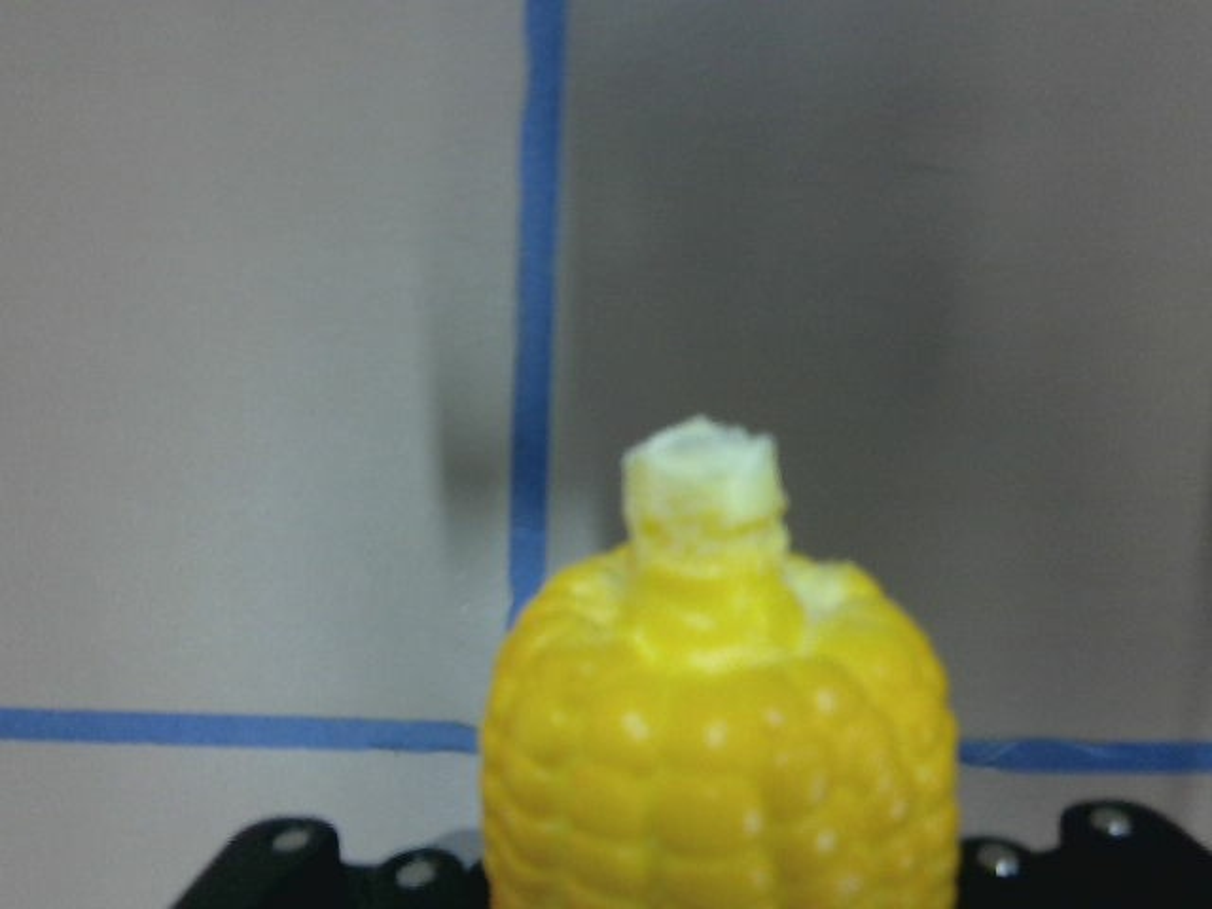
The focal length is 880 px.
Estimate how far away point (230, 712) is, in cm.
24.7
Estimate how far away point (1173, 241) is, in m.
0.225
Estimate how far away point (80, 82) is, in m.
0.218
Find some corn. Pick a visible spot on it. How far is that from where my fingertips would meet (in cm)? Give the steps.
Where the fingertips would meet: at (679, 772), depth ≈ 16.0 cm
Corn: at (722, 728), depth ≈ 10.0 cm
Forward = object depth - fingertip depth = 10.0 - 16.0 = -6.0 cm
Right of the fingertips ≈ 0.0 cm
Down from the fingertips ≈ -2.7 cm
Distance = sqrt(forward^2 + right^2 + down^2) = sqrt((-6.0)^2 + 0.0^2 + (-2.7)^2) = 6.6 cm
